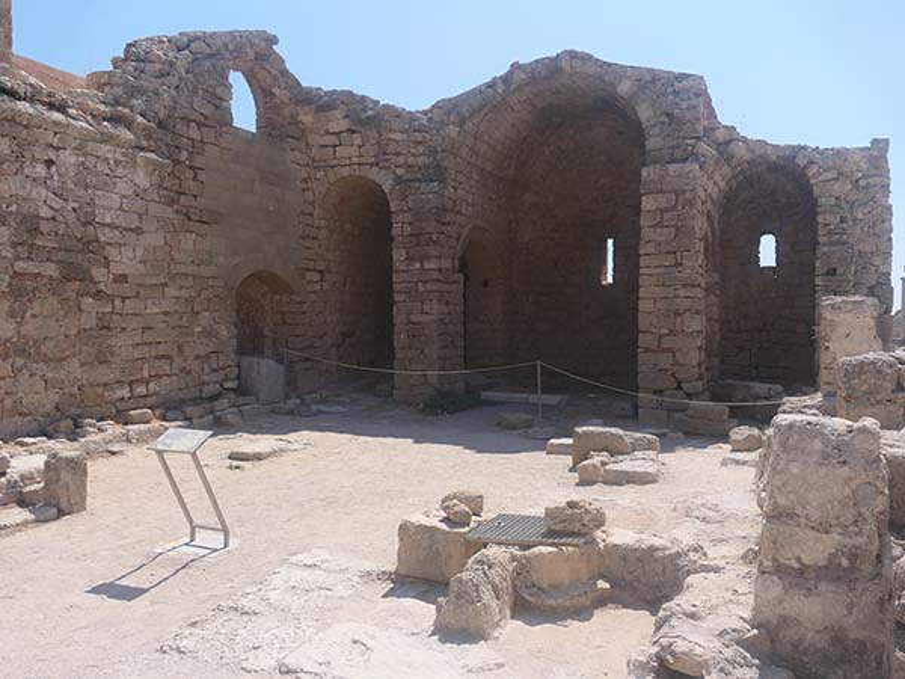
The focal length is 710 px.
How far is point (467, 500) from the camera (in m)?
5.18
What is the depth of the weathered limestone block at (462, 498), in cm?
524.8
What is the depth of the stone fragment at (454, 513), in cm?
497.8
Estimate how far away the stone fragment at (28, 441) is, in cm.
784.2
